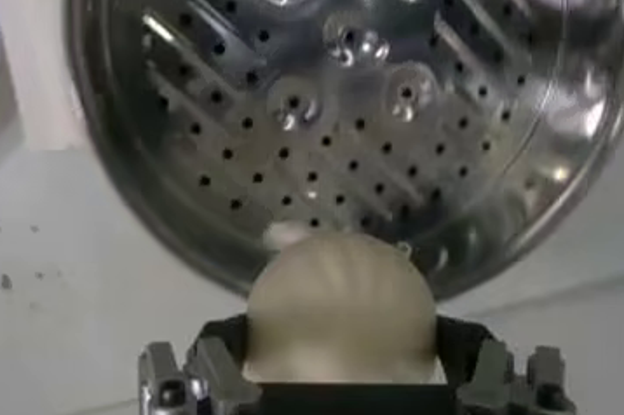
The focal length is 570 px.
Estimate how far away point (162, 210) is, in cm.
30.1
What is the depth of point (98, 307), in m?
0.53
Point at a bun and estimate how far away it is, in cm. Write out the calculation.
Pixel: (340, 307)
Edges: (246, 302), (434, 302)
Apparent span = 434 - 246 = 188 px
Actual span ≈ 7.5 cm
Distance from the camera = focal length * actual span / apparent span = 570 * 7.5 / 188 = 22.7 cm
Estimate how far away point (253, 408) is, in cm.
14.8
